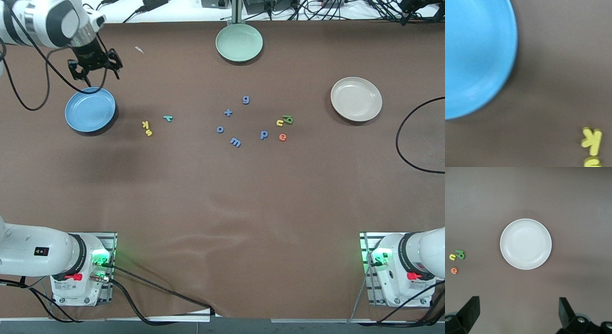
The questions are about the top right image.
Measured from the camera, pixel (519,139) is 15 in away.
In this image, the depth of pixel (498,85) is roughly 14 in.
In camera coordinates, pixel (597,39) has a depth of 14 in.
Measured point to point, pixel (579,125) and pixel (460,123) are 6 in apart.
